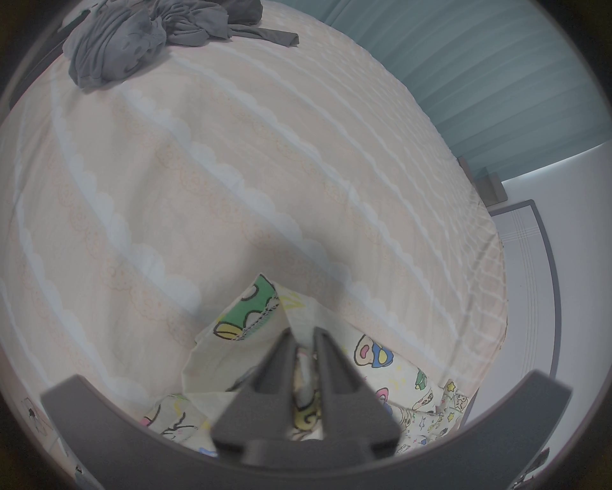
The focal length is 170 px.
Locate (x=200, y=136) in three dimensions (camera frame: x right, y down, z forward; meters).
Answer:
(-0.082, -0.085, 0.101)

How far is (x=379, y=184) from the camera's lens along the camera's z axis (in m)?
0.190

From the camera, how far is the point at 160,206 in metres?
0.083

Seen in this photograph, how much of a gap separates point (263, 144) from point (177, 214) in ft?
0.291

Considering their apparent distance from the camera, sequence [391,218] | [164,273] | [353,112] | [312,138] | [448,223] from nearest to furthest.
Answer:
[164,273] → [312,138] → [391,218] → [353,112] → [448,223]

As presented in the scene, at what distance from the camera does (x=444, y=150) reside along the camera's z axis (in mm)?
556

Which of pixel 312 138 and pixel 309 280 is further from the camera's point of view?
pixel 312 138

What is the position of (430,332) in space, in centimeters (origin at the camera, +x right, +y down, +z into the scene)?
(18.8, 13.2, 19.4)

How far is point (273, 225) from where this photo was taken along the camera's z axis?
4.60 inches

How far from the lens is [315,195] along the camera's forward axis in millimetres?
139

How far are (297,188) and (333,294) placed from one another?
9.1cm

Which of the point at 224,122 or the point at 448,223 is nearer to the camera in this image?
the point at 224,122

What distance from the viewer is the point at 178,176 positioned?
91 mm

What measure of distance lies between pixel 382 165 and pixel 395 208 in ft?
0.213

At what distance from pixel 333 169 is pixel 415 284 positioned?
0.571ft

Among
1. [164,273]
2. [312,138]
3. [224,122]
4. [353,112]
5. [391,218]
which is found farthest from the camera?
[353,112]

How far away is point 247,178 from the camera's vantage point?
11.4 centimetres

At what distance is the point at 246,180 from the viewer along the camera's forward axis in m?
0.113

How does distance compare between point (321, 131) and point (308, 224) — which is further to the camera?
point (321, 131)

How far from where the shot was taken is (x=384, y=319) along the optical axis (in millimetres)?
151

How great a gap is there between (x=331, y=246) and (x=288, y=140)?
0.346 ft

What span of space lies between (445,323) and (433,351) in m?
0.065

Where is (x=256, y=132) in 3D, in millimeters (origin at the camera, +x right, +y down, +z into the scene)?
(-43, -99, 125)
